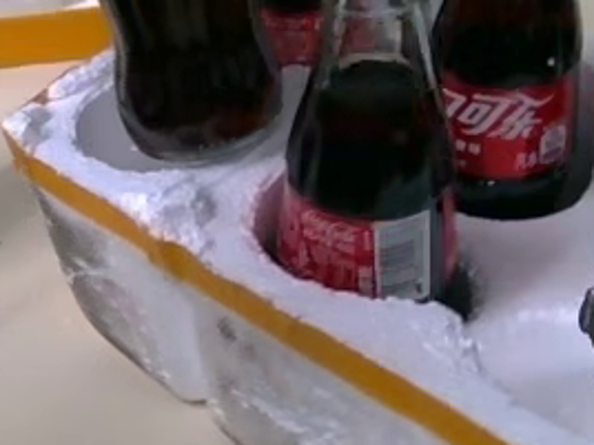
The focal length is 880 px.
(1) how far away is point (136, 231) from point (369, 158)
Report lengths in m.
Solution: 0.078 metres
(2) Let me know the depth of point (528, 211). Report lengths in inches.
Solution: 12.4 inches
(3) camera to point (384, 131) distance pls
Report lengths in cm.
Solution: 24.0 centimetres
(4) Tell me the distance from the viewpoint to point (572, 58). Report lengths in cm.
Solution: 29.7 centimetres
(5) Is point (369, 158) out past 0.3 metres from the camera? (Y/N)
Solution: N
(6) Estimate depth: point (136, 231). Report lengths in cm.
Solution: 27.2 centimetres
